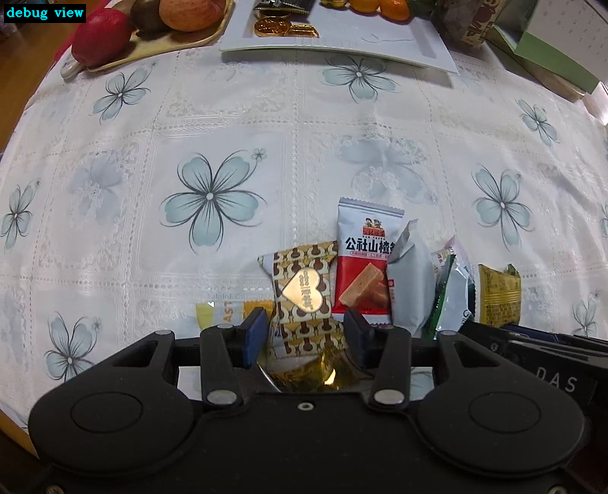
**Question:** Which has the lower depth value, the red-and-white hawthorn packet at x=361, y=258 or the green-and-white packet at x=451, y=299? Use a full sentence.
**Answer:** Of the red-and-white hawthorn packet at x=361, y=258 and the green-and-white packet at x=451, y=299, the camera is closer to the green-and-white packet.

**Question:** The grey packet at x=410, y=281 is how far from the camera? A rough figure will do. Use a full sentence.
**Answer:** The picture puts the grey packet at x=410, y=281 at a depth of 6 in.

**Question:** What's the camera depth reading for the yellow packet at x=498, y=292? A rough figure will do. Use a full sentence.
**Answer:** Measured from the camera, the yellow packet at x=498, y=292 is 7 in away.

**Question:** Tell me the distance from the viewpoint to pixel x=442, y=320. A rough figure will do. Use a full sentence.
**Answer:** The estimated depth of pixel x=442, y=320 from the camera is 6 in.

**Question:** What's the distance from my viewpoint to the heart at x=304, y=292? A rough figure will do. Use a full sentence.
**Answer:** The distance from the camera to the heart at x=304, y=292 is 7 in.

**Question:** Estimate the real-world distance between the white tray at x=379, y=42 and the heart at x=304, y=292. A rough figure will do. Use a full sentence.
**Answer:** As the crow flies, the white tray at x=379, y=42 to the heart at x=304, y=292 is 11 in.

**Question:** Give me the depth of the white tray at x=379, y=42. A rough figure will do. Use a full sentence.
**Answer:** The white tray at x=379, y=42 appears at a camera distance of 10 in.

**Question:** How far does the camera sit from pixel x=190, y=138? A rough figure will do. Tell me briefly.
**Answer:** The z-distance from the camera to pixel x=190, y=138 is 8 in.

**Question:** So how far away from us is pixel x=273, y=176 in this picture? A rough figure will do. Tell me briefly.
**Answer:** The distance between the lens and pixel x=273, y=176 is 8 in.

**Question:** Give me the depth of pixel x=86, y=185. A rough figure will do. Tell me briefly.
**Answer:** From the lens, pixel x=86, y=185 is about 8 in away.

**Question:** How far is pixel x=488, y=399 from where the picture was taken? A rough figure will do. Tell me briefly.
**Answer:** Pixel x=488, y=399 appears at a camera distance of 2 in.

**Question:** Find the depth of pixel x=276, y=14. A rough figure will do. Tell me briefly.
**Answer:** The z-distance from the camera to pixel x=276, y=14 is 10 in.

